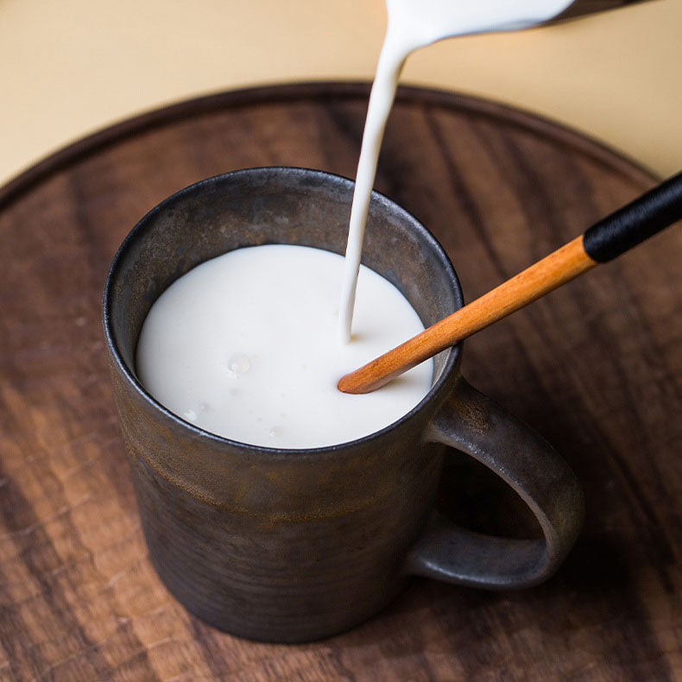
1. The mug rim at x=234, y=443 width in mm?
About 85 millimeters.
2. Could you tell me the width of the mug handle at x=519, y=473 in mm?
About 36 millimeters.
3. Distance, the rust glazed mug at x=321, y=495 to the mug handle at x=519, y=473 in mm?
About 47 millimeters.
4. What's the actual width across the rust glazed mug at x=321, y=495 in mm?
About 93 millimeters.
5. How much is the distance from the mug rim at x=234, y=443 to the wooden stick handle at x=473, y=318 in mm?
About 62 millimeters.
